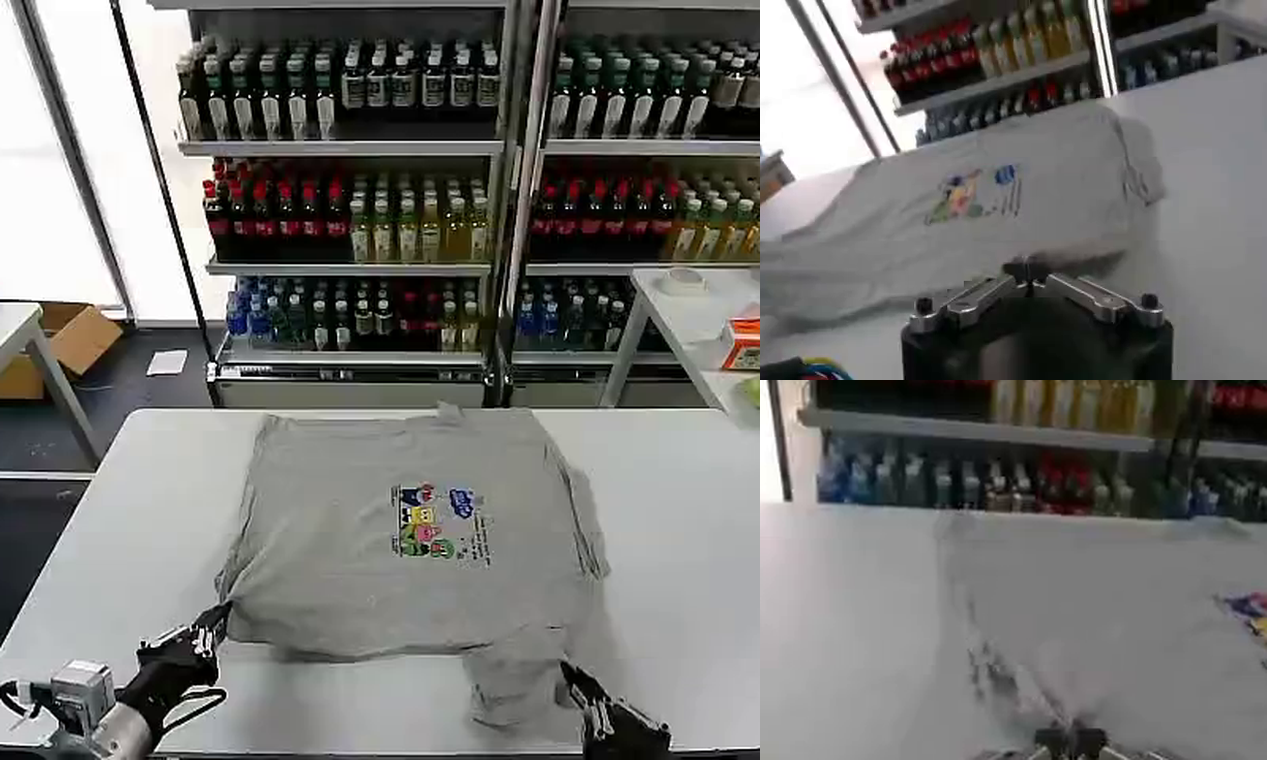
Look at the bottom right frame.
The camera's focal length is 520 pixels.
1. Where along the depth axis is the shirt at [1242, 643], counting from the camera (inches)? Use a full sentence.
Relative to the camera, the shirt at [1242, 643] sits at a depth of 17.3in.
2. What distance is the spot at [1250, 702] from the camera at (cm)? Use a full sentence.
The spot at [1250, 702] has a depth from the camera of 37.3cm.
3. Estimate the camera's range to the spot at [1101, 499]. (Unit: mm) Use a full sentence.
The z-distance from the camera to the spot at [1101, 499] is 1441mm.
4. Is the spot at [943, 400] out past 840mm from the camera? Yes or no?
yes
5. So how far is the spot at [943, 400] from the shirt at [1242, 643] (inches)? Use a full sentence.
The estimated distance from the shirt at [1242, 643] to the spot at [943, 400] is 42.4in.
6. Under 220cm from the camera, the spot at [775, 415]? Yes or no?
yes
